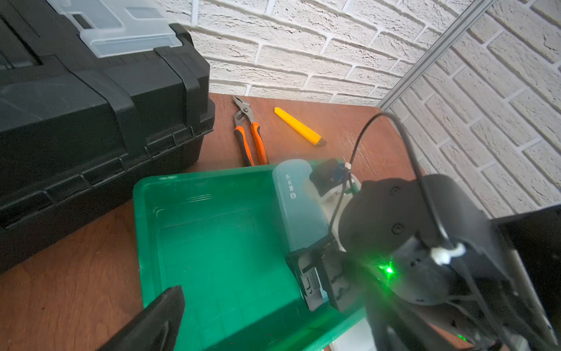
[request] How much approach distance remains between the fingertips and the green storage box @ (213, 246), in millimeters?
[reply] approximately 158 mm
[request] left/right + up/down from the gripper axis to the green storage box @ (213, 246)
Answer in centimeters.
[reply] left 9.4 cm, then down 12.6 cm
